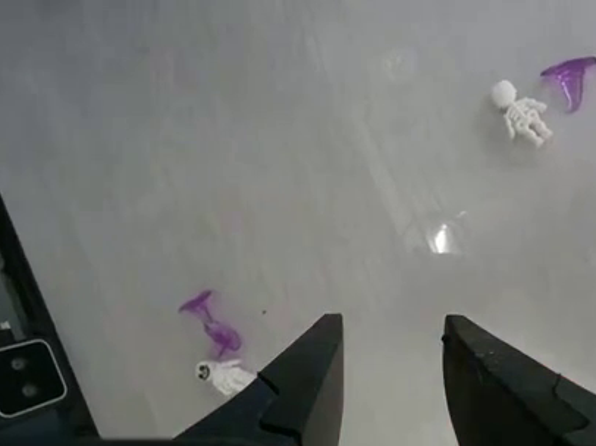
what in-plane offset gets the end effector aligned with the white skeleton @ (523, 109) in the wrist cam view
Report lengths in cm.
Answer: 6.4 cm right, then 4.4 cm up
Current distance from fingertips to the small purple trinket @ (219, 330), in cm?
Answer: 19.5 cm
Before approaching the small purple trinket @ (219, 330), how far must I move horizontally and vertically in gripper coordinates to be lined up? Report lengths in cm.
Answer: 9.3 cm left, then 8.1 cm down
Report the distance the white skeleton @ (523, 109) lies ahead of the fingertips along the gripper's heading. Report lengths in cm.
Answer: 13.1 cm
